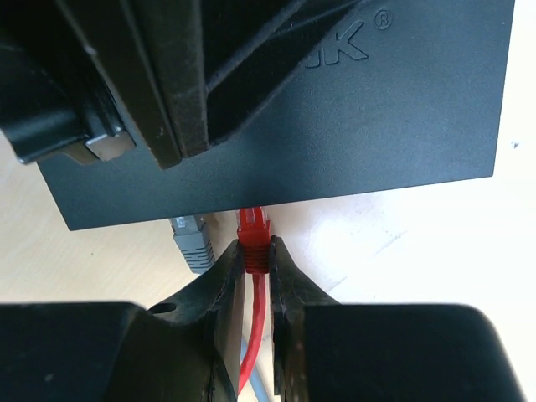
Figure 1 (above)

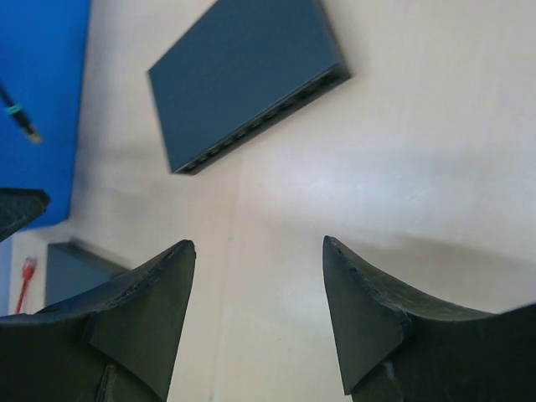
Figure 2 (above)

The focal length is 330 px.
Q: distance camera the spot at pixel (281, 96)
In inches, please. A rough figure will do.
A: 9 in
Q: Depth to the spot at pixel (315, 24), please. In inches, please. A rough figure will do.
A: 8 in
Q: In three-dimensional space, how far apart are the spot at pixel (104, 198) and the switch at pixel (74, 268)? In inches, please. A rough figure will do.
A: 4 in
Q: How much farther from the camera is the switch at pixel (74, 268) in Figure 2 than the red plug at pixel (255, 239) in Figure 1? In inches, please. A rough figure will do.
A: 10 in
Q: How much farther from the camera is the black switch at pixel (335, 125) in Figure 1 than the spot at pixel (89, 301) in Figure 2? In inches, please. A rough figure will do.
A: 1 in
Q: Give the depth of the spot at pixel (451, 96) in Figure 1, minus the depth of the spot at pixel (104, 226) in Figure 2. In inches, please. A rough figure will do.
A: -12 in
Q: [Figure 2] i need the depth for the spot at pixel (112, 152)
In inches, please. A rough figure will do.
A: 15 in
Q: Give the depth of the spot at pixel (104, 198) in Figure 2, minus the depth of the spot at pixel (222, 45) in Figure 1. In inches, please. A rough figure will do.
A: 13 in
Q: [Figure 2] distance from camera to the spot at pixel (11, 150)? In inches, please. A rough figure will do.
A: 13 in
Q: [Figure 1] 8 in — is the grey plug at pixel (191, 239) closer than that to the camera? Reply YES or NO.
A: YES
